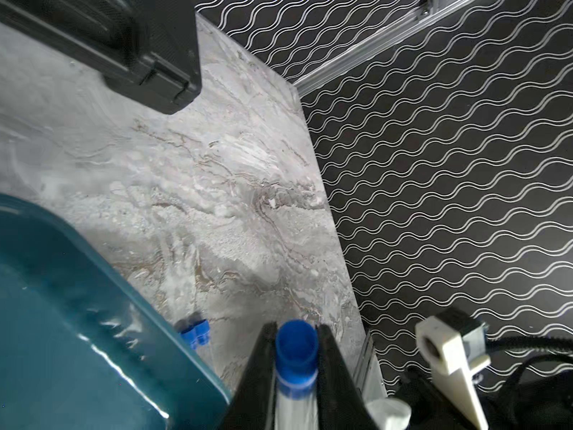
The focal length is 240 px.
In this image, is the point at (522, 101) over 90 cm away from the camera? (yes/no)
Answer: No.
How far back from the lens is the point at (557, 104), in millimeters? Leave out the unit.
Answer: 467
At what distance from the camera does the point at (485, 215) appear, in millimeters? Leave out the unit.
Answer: 547
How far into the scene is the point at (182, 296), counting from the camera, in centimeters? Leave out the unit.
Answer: 25.9
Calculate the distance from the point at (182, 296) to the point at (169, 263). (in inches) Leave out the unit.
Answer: 1.4
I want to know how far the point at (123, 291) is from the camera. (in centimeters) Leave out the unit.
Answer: 16.4
